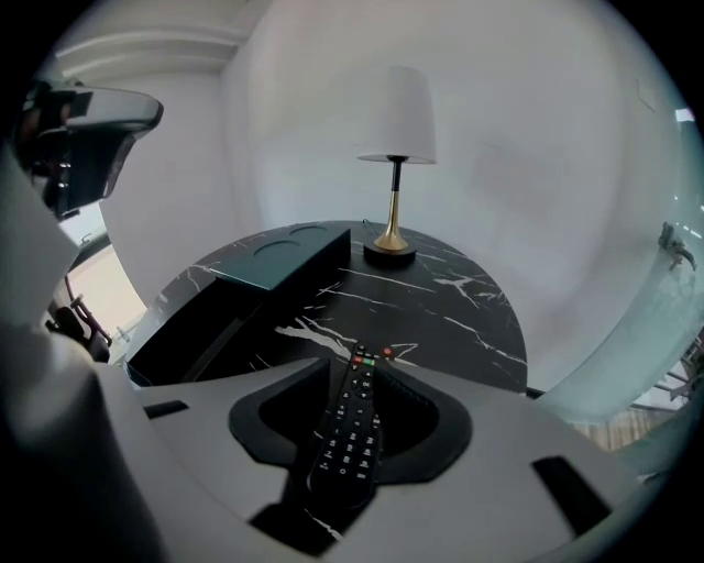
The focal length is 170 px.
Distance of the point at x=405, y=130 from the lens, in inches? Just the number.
8.2
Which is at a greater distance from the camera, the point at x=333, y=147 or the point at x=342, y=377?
point at x=333, y=147
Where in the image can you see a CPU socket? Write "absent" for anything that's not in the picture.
absent
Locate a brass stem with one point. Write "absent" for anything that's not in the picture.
x=393, y=214
